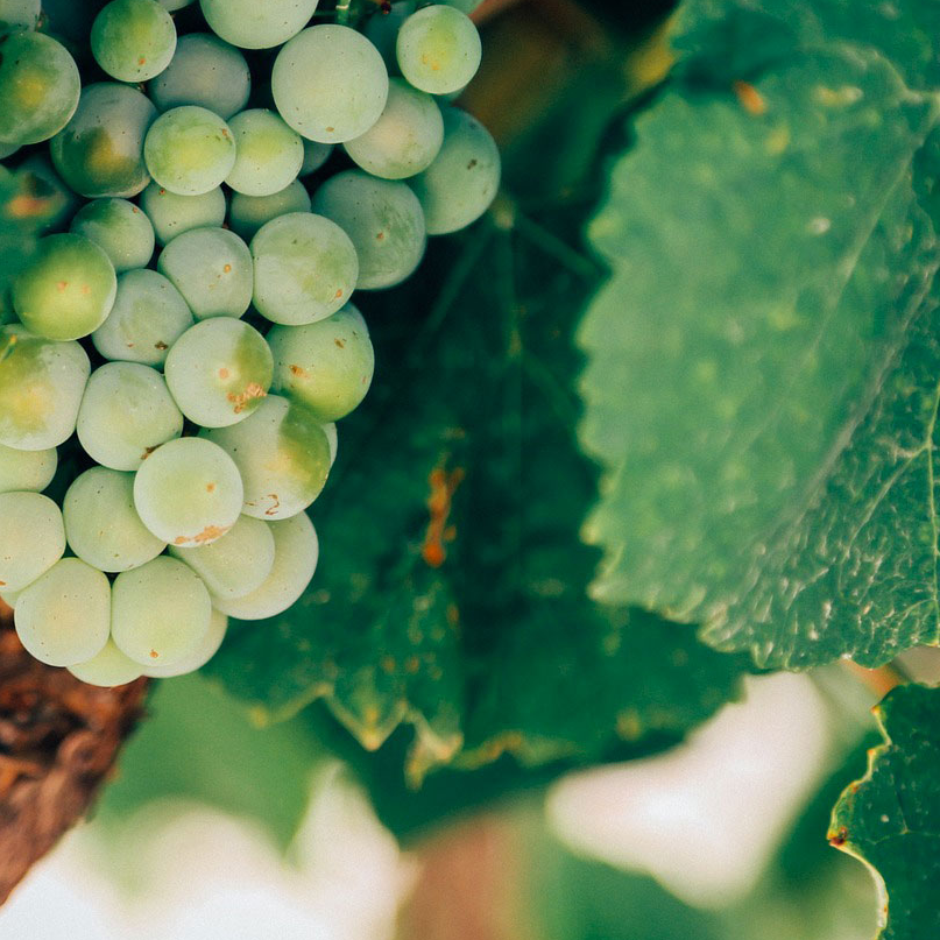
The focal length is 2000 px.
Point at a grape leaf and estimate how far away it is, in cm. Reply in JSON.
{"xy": [474, 537], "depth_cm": 26.6}
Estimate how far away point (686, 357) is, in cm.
18.7
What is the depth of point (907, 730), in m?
0.24
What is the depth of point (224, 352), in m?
0.19
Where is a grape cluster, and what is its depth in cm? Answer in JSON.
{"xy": [204, 200], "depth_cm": 19.9}
